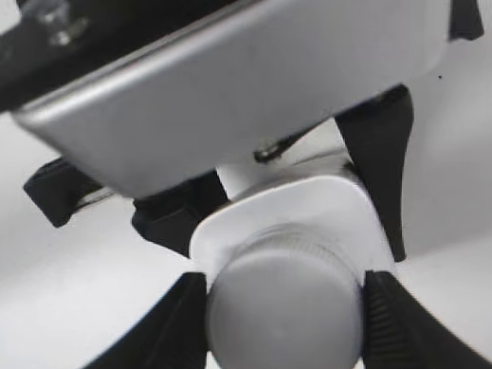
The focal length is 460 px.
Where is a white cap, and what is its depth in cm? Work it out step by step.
Position in the image: (284, 327)
Endpoints: (208, 316), (362, 316)
Size in pixels = 362 - 208 = 154 px
Real size: about 3.4 cm
Depth = focal length * real size / size in pixels = 460 * 3.4 / 154 = 10.2 cm
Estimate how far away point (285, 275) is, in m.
0.098
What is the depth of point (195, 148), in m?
0.072
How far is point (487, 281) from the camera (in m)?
0.221
